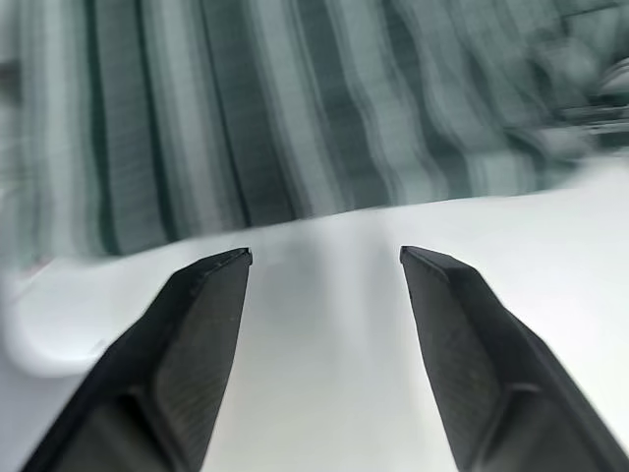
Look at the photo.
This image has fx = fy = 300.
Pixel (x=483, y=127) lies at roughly 14.5 centimeters from the camera.
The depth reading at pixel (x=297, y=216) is 13.3 centimeters.
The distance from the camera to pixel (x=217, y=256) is 8.5 centimeters.
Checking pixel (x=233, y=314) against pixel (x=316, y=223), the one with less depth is pixel (x=233, y=314).
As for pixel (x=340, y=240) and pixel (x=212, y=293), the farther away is pixel (x=340, y=240).
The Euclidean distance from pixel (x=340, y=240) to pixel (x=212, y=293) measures 7.1 centimeters.
